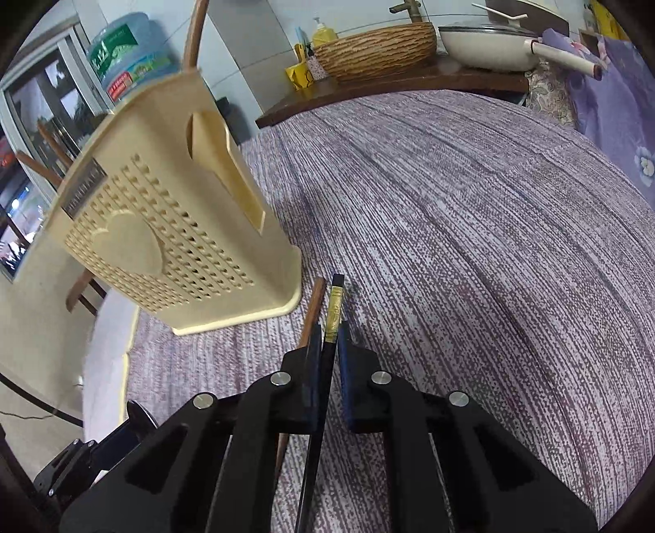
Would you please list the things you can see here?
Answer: There is a cream plastic basket, two slim sticks, a cloth-covered table, a large plastic bottle, a wicker basket, a white pan with a lid, a purple cloth and a black gripper.
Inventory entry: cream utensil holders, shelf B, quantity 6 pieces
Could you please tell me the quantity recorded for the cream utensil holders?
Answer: 6 pieces
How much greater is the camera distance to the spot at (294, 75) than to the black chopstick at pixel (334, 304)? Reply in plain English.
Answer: My estimate is 24.0 inches.
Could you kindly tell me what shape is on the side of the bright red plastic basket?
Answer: The basket is cream, with a heart shape.
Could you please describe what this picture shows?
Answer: A black gripper is at a round table with a streaked grey cloth, near two slim sticks and a tilted cream plastic basket, with kitchen items in the background.
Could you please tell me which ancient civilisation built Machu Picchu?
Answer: The Inca
